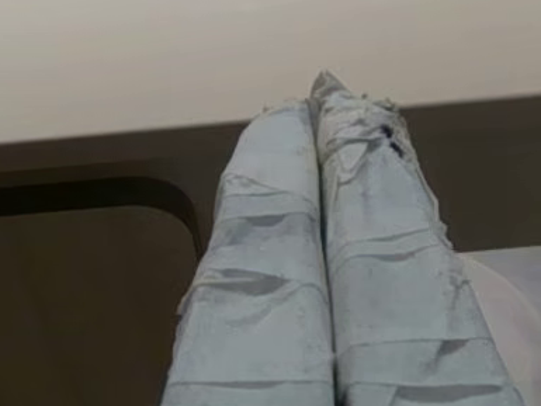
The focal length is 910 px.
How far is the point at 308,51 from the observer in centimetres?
34.2

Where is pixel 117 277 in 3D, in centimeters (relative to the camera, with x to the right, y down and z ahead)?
(-6.2, 3.0, 36.6)

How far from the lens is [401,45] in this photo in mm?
339

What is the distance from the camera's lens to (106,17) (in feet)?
1.202

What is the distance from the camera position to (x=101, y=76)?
1.112 ft

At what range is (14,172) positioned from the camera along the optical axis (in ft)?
1.072

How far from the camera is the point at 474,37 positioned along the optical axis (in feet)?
1.117

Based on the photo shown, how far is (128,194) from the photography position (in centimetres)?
33.4

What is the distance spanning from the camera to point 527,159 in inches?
13.31

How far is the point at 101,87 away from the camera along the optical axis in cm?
33.3

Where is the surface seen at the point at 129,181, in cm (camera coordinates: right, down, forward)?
(-5.2, -0.8, 33.1)

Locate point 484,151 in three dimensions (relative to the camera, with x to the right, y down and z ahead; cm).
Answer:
(7.9, -1.9, 33.2)
